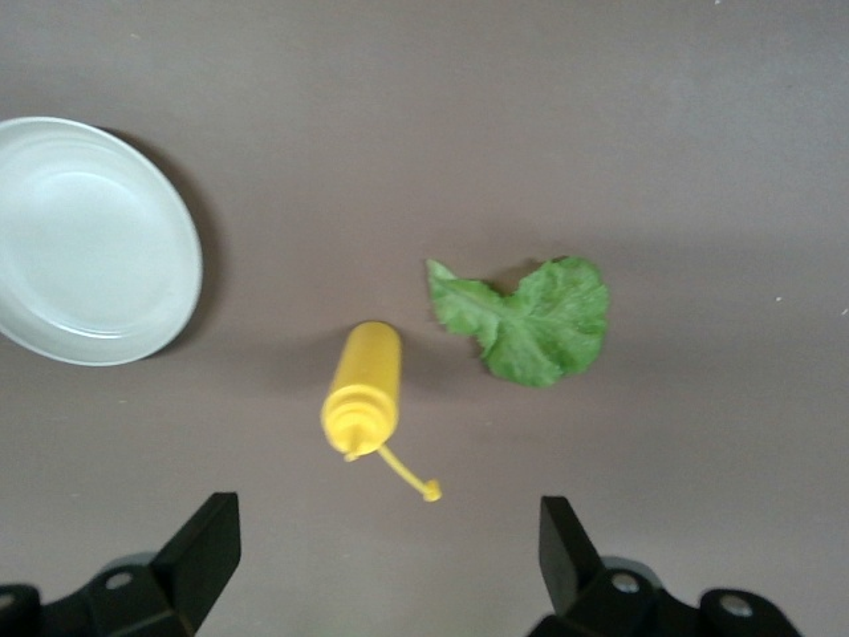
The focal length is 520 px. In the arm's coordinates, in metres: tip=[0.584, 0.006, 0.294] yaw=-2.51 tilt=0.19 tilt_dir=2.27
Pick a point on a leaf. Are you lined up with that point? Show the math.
Leaf: at (540, 335)
Going straight down, the gripper lands at: (407, 289)
Error right in the picture: about 0.116 m
Error up in the picture: about -0.041 m
Picture right, in the arm's axes = (cos(yaw), sin(yaw)) = (cos(-2.51), sin(-2.51)) = (-0.807, -0.590)
Picture up, in the arm's axes = (-sin(yaw), cos(yaw)) = (0.590, -0.807)
Move = error right * picture right + error up * picture up = 0.116 * (-0.807, -0.590) + (-0.041) * (0.590, -0.807) = (-0.118, -0.035) m
New position = tip + move = (0.584, 0.006) + (-0.118, -0.035) = (0.466, -0.029) m
Distance to move = sqrt((-0.118)^2 + (-0.035)^2) = 0.123 m
Lined up (within 0.02 m)? 0.123 >= 0.02, so no
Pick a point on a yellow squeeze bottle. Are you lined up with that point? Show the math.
Yellow squeeze bottle: at (361, 404)
Going straight down, the gripper lands at: (407, 289)
Error right in the picture: about -0.027 m
Error up in the picture: about -0.039 m
Picture right, in the arm's axes = (cos(yaw), sin(yaw)) = (cos(-2.51), sin(-2.51)) = (-0.807, -0.590)
Picture up, in the arm's axes = (-sin(yaw), cos(yaw)) = (0.590, -0.807)
Move = error right * picture right + error up * picture up = -0.027 * (-0.807, -0.590) + (-0.039) * (0.590, -0.807) = (-0.001, 0.047) m
New position = tip + move = (0.584, 0.006) + (-0.001, 0.047) = (0.583, 0.053) m
Distance to move = sqrt((-0.001)^2 + 0.047^2) = 0.047 m
Lined up (within 0.02 m)? 0.047 >= 0.02, so no
